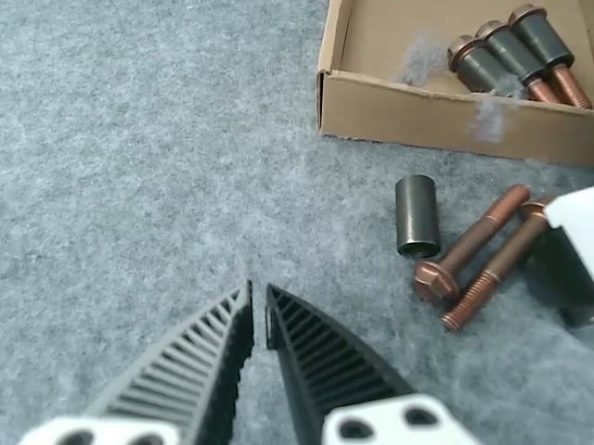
Determine the additional camera distance of the surface at x=389, y=213 over the surface at x=225, y=319.
(a) 9.7cm
(b) 29.2cm
(c) 16.9cm
a

Need depth of the surface at x=26, y=395 from the camera.
(a) 9.6cm
(b) 17.3cm
b

What's the z-distance of the surface at x=527, y=413 from the camera?
(a) 16.3cm
(b) 60.6cm
(c) 8.4cm
(d) 31.4cm
a

What's nearer the camera in this picture, the surface at x=59, y=393 or the surface at x=366, y=172?
(a) the surface at x=59, y=393
(b) the surface at x=366, y=172
a

How much distance separates the camera from the surface at x=118, y=279?
(a) 11.2cm
(b) 19.3cm
(c) 33.4cm
b

Determine the distance from the surface at x=527, y=413 to the surface at x=225, y=319.
(a) 26.7cm
(b) 13.1cm
b

